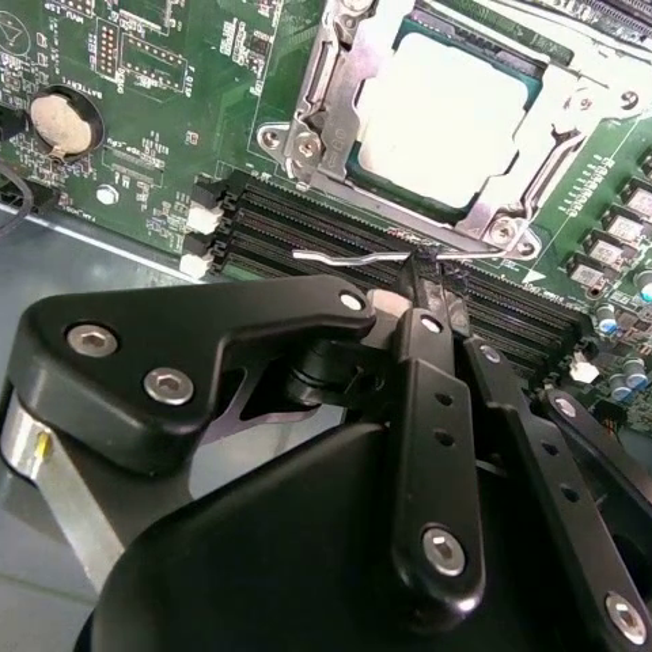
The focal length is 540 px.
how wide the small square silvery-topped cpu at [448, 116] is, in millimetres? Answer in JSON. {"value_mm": 48}
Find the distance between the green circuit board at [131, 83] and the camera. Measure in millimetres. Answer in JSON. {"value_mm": 170}
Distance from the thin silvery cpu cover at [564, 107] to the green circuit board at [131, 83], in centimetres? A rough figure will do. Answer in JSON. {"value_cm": 13}
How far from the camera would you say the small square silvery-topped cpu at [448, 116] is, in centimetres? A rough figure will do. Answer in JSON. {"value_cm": 16}
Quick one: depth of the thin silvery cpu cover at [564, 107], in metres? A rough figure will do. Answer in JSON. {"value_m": 0.15}
